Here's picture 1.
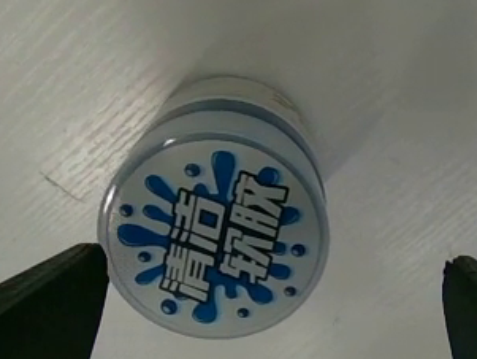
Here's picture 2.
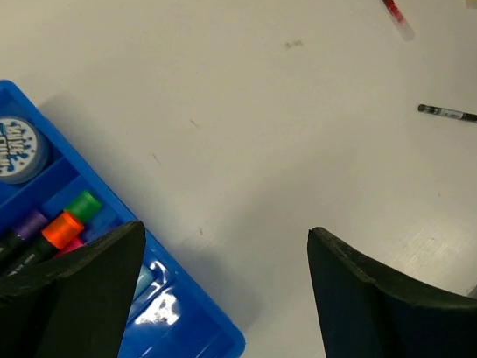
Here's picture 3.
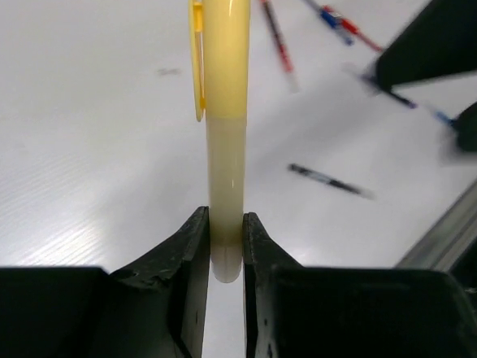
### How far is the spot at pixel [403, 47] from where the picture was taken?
5.8 in

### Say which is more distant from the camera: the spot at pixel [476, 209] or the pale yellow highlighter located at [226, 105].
the spot at pixel [476, 209]

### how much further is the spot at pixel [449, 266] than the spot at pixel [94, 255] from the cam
6.2 in

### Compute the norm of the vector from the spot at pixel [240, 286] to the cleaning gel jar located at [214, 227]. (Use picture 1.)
0.8 in

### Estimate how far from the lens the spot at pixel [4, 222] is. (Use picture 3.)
11.8 in

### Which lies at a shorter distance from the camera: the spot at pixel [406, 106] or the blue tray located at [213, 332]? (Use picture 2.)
the blue tray located at [213, 332]

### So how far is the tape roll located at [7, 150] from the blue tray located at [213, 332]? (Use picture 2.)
11.0 in

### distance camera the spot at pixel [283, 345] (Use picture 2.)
14.9 in

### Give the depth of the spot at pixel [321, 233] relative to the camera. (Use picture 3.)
16.6 in

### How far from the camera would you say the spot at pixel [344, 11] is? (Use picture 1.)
8.5 in

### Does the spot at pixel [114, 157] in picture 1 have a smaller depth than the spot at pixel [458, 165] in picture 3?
yes

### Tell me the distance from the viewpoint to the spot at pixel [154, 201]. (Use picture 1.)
6.7 in

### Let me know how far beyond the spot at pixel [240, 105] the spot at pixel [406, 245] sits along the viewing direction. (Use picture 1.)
2.3 in

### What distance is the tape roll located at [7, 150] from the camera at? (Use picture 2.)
12.9 in

